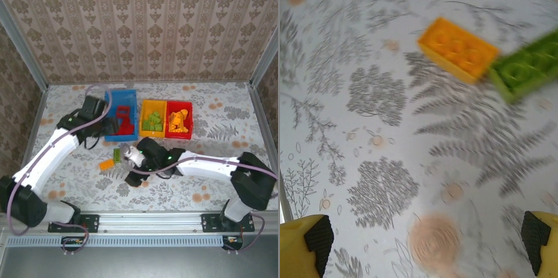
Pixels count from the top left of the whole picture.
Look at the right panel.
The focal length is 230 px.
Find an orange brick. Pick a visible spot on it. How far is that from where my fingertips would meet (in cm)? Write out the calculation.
Where the fingertips would meet: pixel (427, 224), depth ≈ 9.3 cm
Orange brick: pixel (457, 49), depth ≈ 18.8 cm
Forward = object depth − fingertip depth = 18.8 − 9.3 = 9.5 cm
Right of the fingertips ≈ 2.7 cm
Down from the fingertips ≈ -10.8 cm
Distance = √(forward² + right² + down²) = √(9.5² + 2.7² + (-10.8)²) = 14.6 cm
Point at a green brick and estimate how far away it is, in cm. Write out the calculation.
Pixel: (540, 60)
Opposite edges: (527, 45), (548, 82)
Size in pixels = √((548 − 527)² + (82 − 45)²) = 43 px
Actual size ≈ 3.3 cm
Depth = focal length × actual size / size in pixels = 230 × 3.3 / 43 = 17.7 cm
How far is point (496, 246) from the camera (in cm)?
16.5
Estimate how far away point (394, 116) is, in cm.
20.9
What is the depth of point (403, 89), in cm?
21.3
